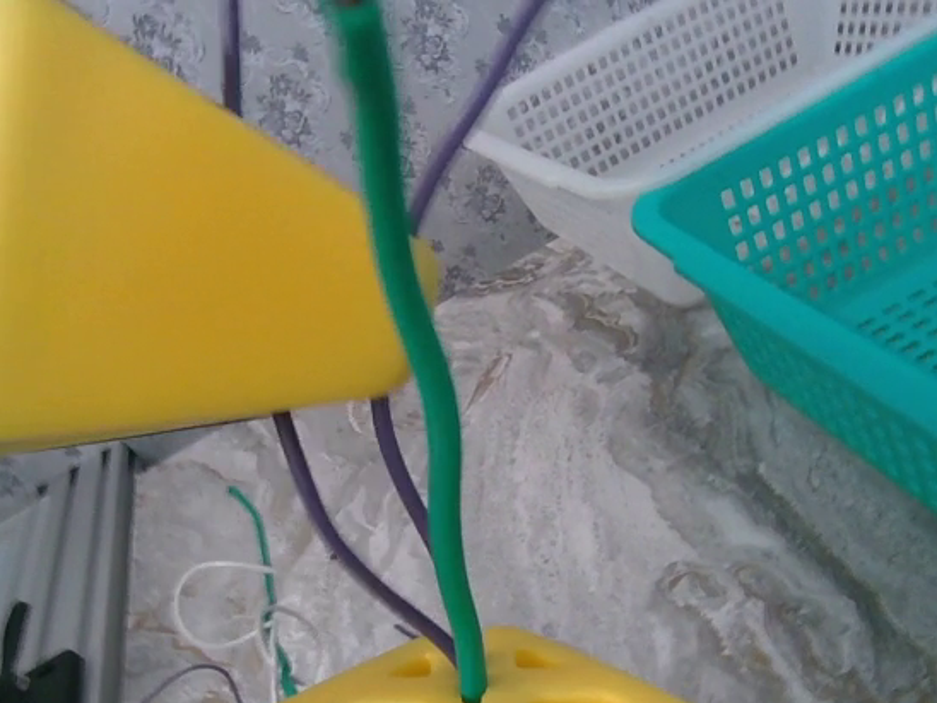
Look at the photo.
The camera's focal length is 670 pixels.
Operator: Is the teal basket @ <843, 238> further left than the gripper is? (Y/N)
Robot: N
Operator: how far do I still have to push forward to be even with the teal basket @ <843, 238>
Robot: 272mm
